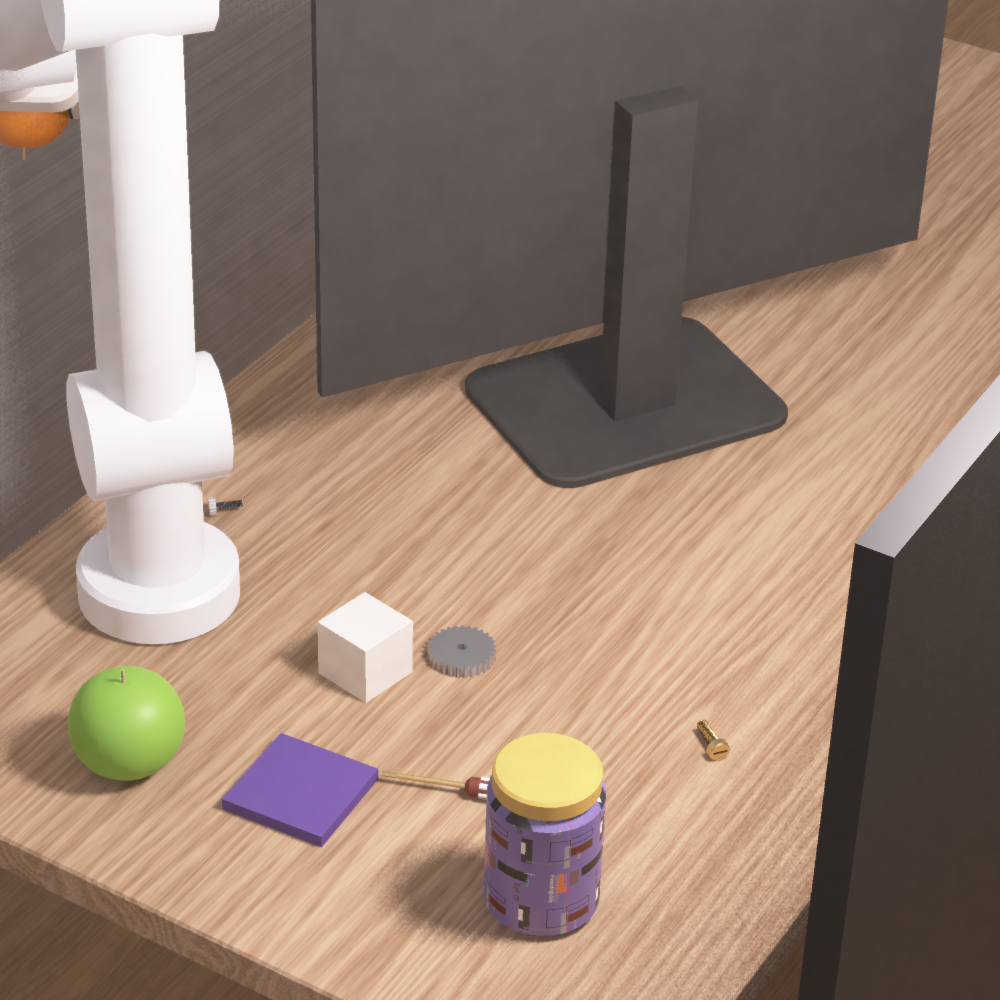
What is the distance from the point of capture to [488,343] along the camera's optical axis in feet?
6.984

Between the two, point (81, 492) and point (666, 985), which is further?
point (81, 492)

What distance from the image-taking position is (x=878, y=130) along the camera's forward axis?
219.8cm

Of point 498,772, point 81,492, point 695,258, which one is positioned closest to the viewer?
point 498,772

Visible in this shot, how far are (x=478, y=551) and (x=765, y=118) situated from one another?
0.398 metres

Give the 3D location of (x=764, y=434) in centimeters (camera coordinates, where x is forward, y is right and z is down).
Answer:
(220.7, 20.8, -5.1)

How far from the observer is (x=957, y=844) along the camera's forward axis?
1584 millimetres

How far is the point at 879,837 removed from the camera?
1431mm

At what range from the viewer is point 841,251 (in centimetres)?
225.1

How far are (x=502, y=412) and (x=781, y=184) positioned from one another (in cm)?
28.0

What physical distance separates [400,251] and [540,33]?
18.7 cm

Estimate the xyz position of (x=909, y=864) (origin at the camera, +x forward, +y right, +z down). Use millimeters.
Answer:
(1504, 219, 195)

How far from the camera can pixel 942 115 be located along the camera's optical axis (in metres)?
2.636

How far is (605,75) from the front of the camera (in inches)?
80.35

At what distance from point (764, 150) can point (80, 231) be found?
2.159 feet

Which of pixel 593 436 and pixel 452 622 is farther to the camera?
pixel 593 436

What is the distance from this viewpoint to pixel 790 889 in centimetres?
179.8
